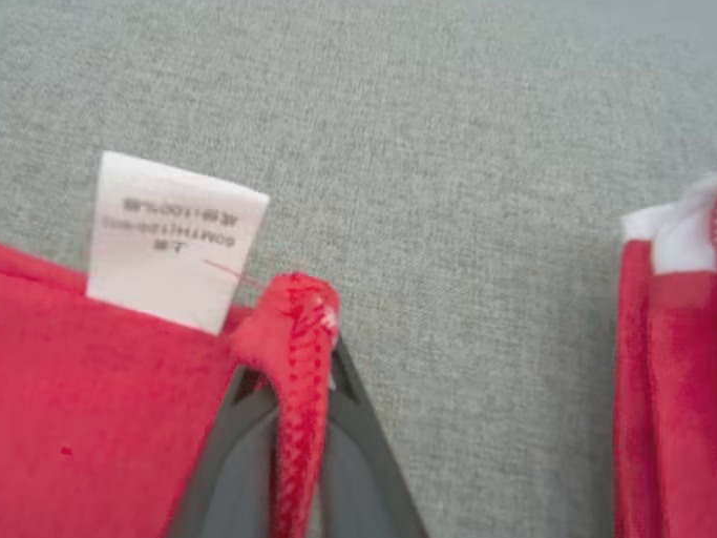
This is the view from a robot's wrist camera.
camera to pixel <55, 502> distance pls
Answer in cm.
approx. 9.2 cm
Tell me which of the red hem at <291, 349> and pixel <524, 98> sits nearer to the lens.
the red hem at <291, 349>
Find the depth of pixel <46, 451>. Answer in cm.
approx. 9.5 cm
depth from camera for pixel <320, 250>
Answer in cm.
approx. 13.5 cm
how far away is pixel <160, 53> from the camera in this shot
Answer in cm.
approx. 15.9 cm
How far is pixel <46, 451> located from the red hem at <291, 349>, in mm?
approx. 58 mm
